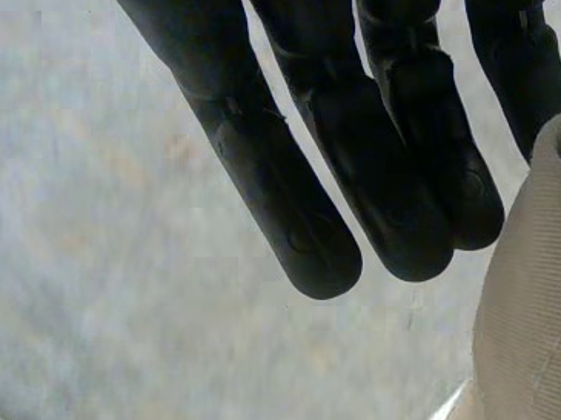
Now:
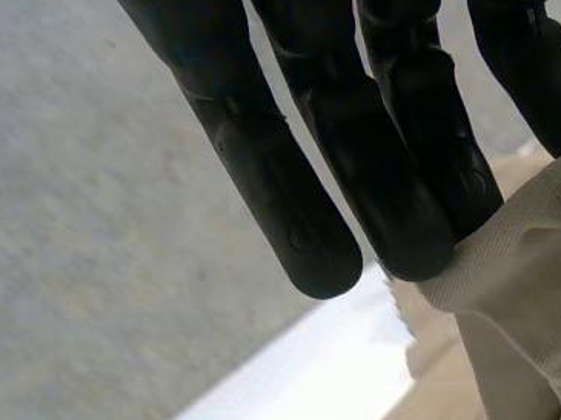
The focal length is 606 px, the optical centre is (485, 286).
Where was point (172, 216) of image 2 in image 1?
[382, 277]
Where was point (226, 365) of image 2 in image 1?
[437, 398]
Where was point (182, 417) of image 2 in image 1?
out of view
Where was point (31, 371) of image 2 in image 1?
[292, 418]
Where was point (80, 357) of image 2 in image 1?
[325, 403]
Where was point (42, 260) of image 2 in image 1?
[290, 328]
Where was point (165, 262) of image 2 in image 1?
[380, 317]
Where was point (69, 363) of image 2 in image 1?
[318, 409]
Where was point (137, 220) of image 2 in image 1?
[356, 285]
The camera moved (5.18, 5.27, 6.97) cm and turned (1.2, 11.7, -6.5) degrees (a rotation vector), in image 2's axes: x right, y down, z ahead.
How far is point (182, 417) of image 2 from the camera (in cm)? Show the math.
Same point in image 1: out of view, so can't triangulate
Depth by eye ≈ 61.4 cm
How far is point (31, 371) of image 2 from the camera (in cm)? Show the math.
Same point in image 1: (292, 418)
Lens distortion: too large to triangulate
Depth by eye ≈ 56.5 cm
